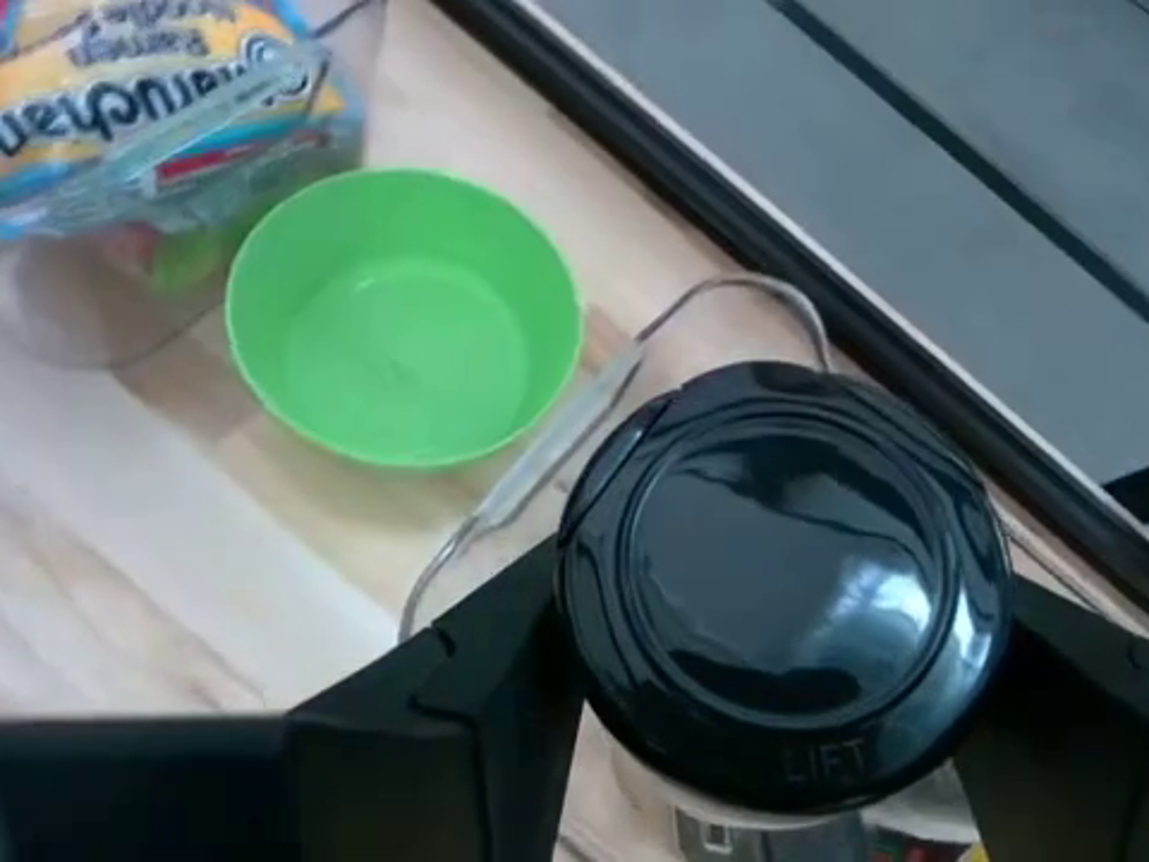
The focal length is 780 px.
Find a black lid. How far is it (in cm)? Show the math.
Pixel: (783, 573)
Edges: (577, 485), (980, 687)
Size in pixels = sqrt((980 - 577)^2 + (687 - 485)^2) = 451 px
Physical size ≈ 4.3 cm
Depth = focal length * physical size / size in pixels = 780 * 4.3 / 451 = 7.4 cm
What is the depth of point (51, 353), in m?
0.274
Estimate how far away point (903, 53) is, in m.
1.942
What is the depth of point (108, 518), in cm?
26.2
